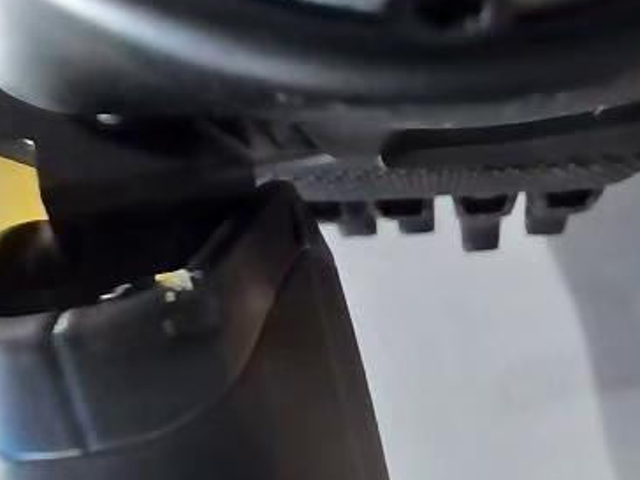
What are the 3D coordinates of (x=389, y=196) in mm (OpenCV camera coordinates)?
(13, -8, 102)

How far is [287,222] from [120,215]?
0.073ft

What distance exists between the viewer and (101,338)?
63 mm

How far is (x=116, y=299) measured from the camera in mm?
65

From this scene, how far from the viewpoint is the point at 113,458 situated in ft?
0.213

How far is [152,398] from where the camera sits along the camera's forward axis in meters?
0.064

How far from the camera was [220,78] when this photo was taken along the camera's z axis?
0.062 m

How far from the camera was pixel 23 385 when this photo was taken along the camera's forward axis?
2.58 inches

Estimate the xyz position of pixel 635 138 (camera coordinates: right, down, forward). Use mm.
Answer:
(45, -15, 71)

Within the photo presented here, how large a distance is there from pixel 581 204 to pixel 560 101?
0.053 m

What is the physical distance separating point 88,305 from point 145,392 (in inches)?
0.57

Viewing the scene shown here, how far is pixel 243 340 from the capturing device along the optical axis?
68 mm

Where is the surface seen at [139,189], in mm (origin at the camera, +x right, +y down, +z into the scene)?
(-23, -7, 74)

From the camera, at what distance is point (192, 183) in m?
0.074

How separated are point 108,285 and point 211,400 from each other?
0.076ft

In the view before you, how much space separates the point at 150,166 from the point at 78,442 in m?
0.035

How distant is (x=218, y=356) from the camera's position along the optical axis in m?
0.066

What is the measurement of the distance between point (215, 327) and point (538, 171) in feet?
0.186
